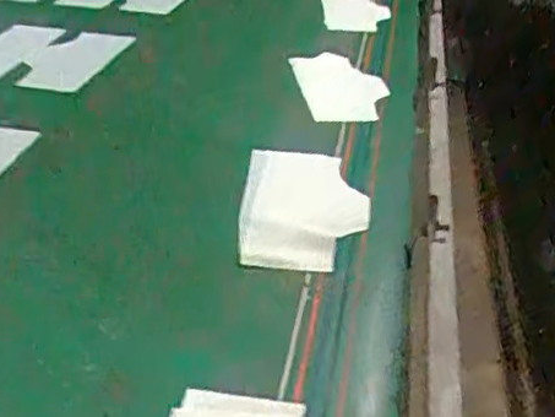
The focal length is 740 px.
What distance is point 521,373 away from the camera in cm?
175.5

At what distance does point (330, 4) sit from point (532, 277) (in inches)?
44.11

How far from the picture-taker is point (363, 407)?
81.0 cm

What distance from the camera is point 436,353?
900 mm

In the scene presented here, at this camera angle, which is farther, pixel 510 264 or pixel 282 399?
pixel 510 264

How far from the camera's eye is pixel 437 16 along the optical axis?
2190 millimetres

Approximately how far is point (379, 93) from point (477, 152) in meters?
0.294

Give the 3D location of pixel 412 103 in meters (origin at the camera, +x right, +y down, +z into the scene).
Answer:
(0.281, -0.218, 1.539)

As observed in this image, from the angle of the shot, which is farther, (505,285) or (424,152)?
(505,285)

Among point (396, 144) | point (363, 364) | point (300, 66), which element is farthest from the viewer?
point (300, 66)

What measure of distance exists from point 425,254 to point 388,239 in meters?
0.060

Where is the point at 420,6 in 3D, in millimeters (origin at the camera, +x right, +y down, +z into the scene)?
(433, -609, 2233)

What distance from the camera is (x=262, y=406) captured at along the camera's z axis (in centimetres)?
74.1

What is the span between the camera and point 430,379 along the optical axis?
0.865 meters

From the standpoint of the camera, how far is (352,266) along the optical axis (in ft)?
3.209

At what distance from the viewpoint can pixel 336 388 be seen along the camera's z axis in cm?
79.9

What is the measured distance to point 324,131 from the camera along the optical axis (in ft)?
4.191

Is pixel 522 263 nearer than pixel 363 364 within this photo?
No

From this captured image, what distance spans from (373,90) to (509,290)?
575 millimetres

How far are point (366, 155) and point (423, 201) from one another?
0.427 ft

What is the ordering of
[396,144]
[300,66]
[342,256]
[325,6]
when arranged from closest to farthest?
[342,256] < [396,144] < [300,66] < [325,6]

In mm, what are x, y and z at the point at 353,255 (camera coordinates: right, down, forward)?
(103, 64, 1005)

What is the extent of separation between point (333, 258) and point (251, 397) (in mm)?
300
